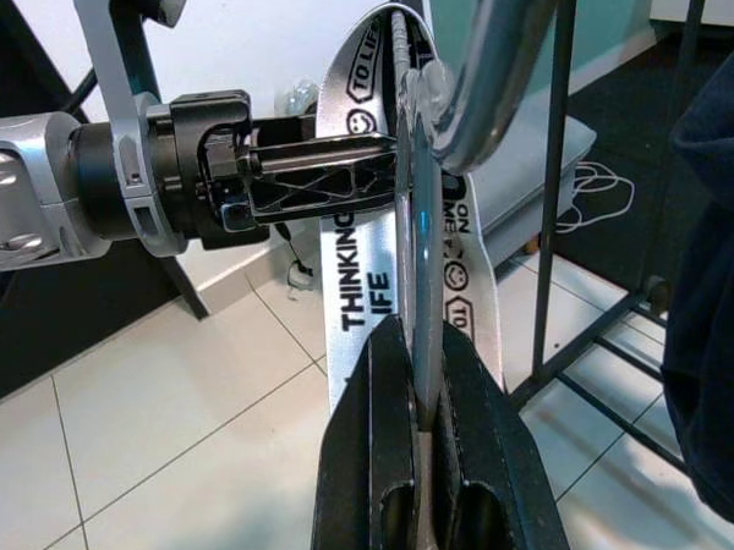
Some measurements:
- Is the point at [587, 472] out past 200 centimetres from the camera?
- no
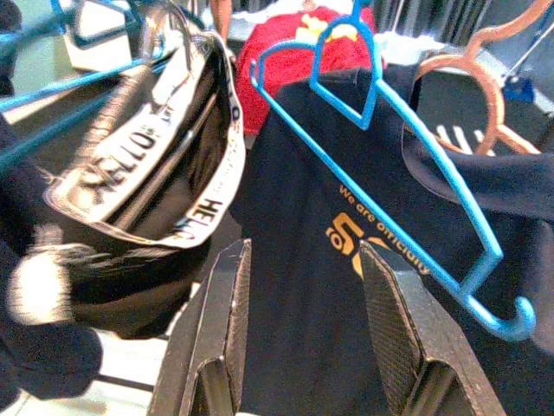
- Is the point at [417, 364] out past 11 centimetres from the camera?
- no
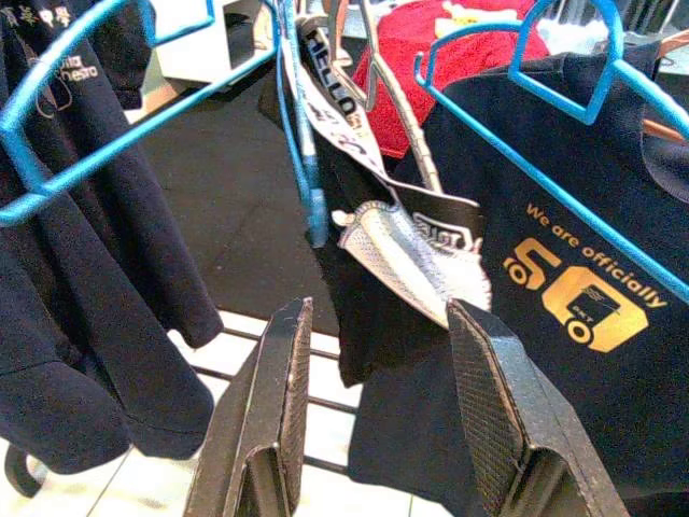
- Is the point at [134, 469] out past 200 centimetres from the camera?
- no
